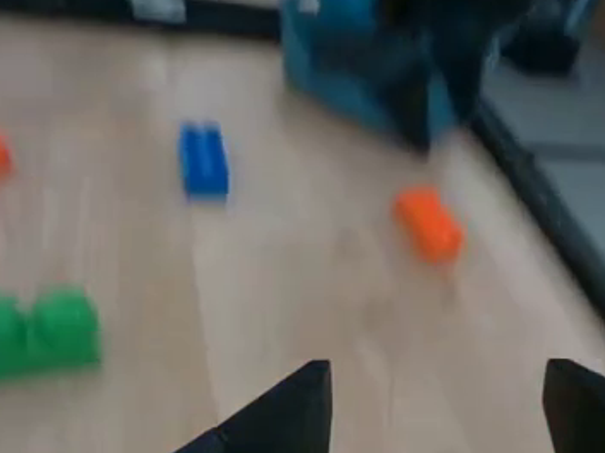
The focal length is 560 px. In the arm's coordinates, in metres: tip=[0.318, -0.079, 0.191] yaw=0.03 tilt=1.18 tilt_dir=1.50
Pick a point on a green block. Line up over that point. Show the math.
Green block: pixel (14, 344)
Going straight down, the gripper lands: below the image
Gap right in the image ≈ -0.161 m
Gap up in the image ≈ 0.113 m
Image right, in the arm's axes = (cos(yaw), sin(yaw)) = (cos(0.03), sin(0.03)) = (1.000, 0.030)
Image up, in the arm's axes = (-sin(yaw), cos(yaw)) = (-0.030, 1.000)
Move = gap right × image right + gap up × image up = -0.161 × (1.000, 0.030) + 0.113 × (-0.030, 1.000) = (-0.164, 0.108) m
Goal = tip + move = (0.318, -0.079) + (-0.164, 0.108) = (0.154, 0.029) m
Length of the move = √((-0.164)² + 0.108²) = 0.196 m
Already lined up (within 0.02 m)? 0.196 ≥ 0.02, so no
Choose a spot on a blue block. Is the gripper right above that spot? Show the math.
Blue block: pixel (204, 169)
Going straight down, the gripper lands: below the image
Gap right in the image ≈ -0.107 m
Gap up in the image ≈ 0.288 m
Image right, in the arm's axes = (cos(yaw), sin(yaw)) = (cos(0.03), sin(0.03)) = (1.000, 0.030)
Image up, in the arm's axes = (-sin(yaw), cos(yaw)) = (-0.030, 1.000)
Move = gap right × image right + gap up × image up = -0.107 × (1.000, 0.030) + 0.288 × (-0.030, 1.000) = (-0.116, 0.285) m
Goal = tip + move = (0.318, -0.079) + (-0.116, 0.285) = (0.202, 0.206) m
Length of the move = √((-0.116)² + 0.285²) = 0.308 m
Lined up (within 0.02 m)? 0.308 ≥ 0.02, so no
